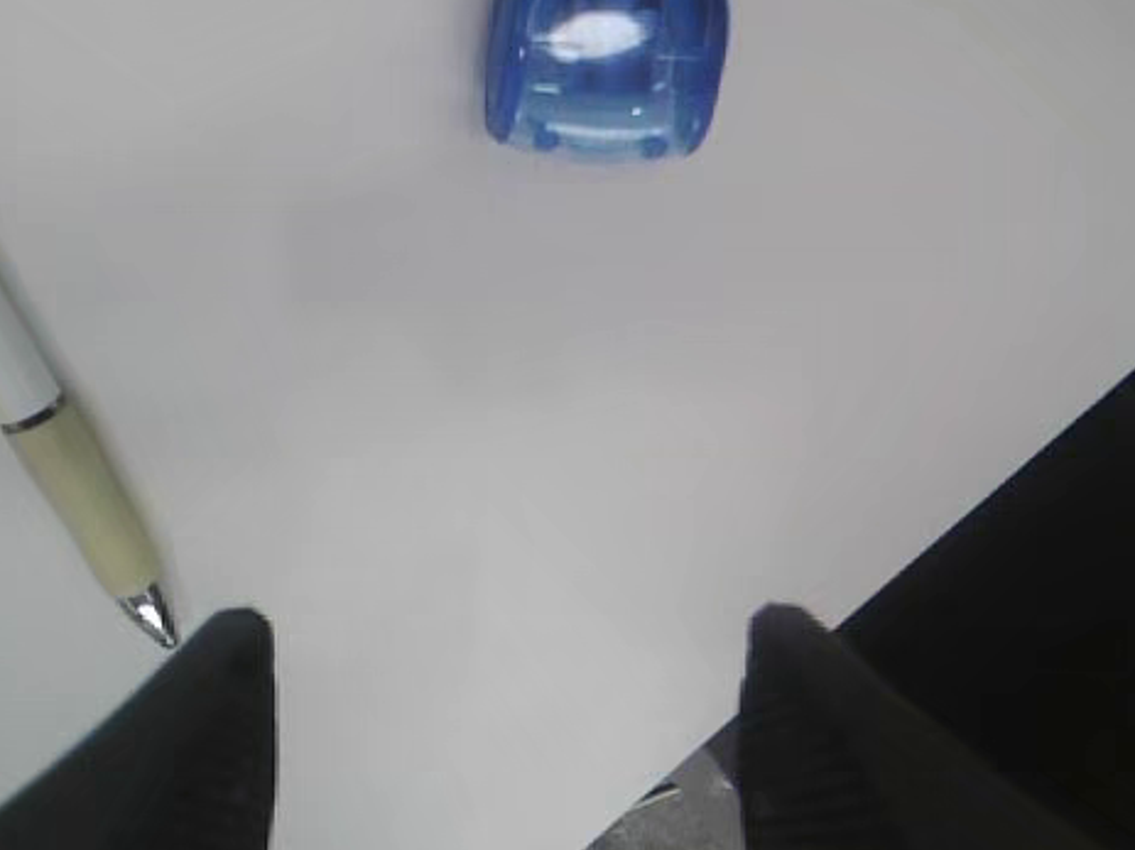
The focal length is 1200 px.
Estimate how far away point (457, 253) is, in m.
0.213
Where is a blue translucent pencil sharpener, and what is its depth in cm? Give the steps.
Position in the image: (611, 8)
Edges: (493, 11), (723, 49)
Size in pixels = √((723 - 493)² + (49 - 11)²) = 233 px
Actual size ≈ 3.6 cm
Distance = focal length · actual size / size in pixels = 1200 · 3.6 / 233 = 18.5 cm
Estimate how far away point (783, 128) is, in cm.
21.2
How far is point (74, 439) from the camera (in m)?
0.209
